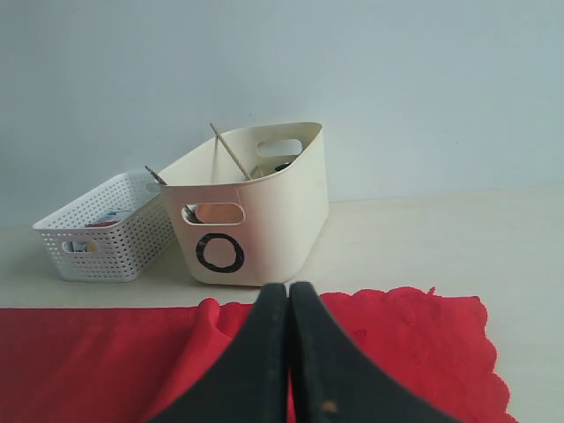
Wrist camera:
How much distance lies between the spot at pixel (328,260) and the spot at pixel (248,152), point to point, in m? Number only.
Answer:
0.240
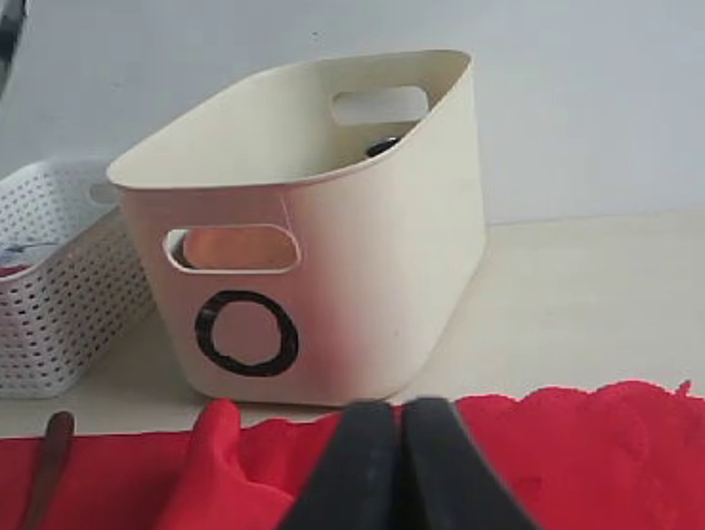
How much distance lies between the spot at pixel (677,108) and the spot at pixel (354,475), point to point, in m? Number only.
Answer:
0.592
